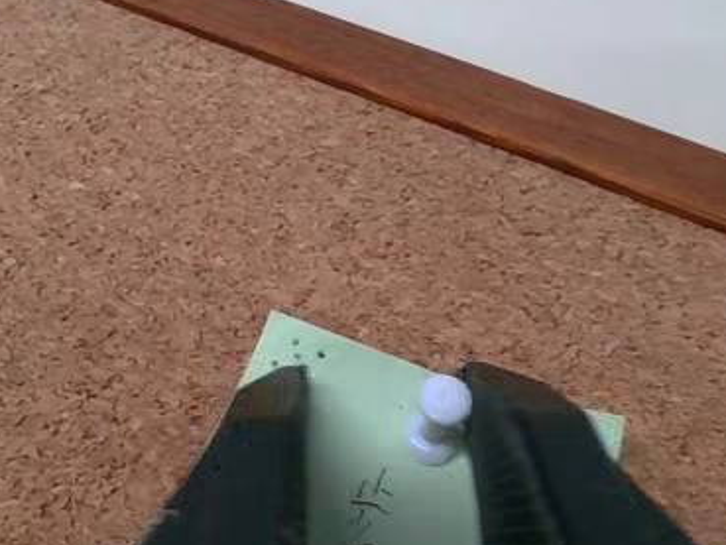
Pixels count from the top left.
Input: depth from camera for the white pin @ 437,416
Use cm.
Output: 9.2 cm
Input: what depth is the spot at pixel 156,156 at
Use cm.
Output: 13.4 cm
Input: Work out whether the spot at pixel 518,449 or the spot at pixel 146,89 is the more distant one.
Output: the spot at pixel 146,89
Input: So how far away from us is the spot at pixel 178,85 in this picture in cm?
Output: 14.7 cm
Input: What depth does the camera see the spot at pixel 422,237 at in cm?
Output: 12.6 cm
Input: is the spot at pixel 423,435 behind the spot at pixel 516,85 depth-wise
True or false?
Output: false
